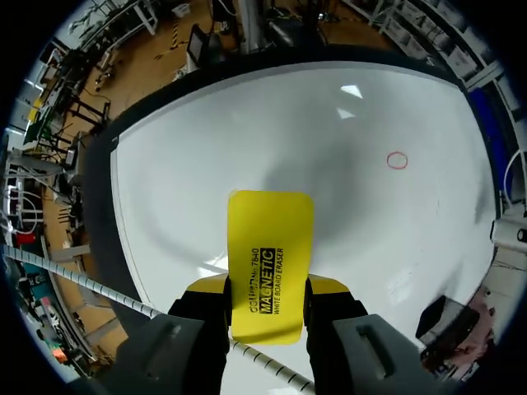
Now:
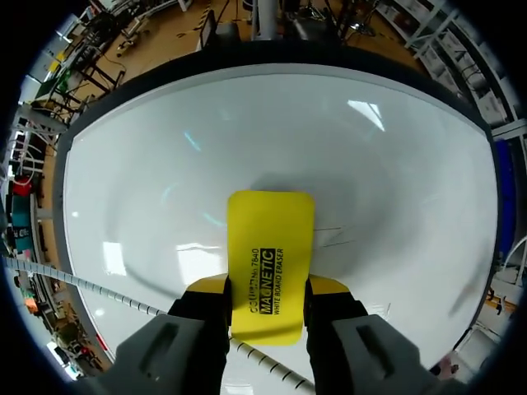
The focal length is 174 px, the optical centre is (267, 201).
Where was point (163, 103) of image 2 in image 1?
[261, 85]
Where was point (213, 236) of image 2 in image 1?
[342, 166]
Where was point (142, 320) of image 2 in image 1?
hidden
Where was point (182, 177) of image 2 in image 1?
[307, 131]
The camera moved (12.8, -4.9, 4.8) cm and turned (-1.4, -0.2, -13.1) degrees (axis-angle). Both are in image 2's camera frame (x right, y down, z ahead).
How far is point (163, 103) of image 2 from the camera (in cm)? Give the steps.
In image 1: (261, 85)
Lens distortion: too large to triangulate
Depth by eye ≈ 12.8 cm
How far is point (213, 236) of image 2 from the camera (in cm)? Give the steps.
In image 1: (342, 166)
Lens distortion: too large to triangulate
Depth by eye ≈ 12.3 cm
